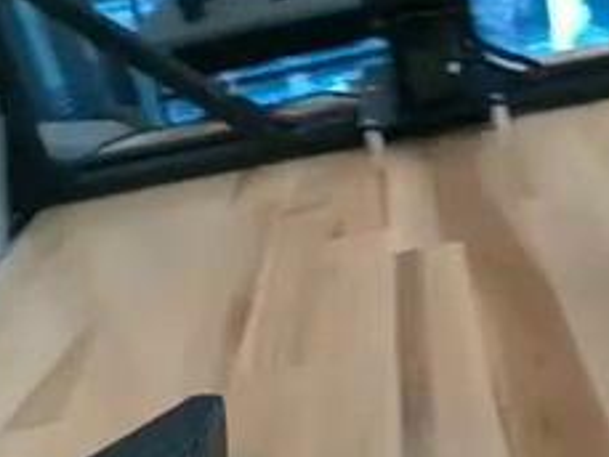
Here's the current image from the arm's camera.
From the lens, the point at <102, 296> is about 59 centimeters away.
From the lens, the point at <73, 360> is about 52 centimeters away.
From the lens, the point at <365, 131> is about 74 centimeters away.
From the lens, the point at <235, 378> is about 46 centimeters away.
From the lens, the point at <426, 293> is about 49 centimeters away.
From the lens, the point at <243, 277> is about 57 centimeters away.
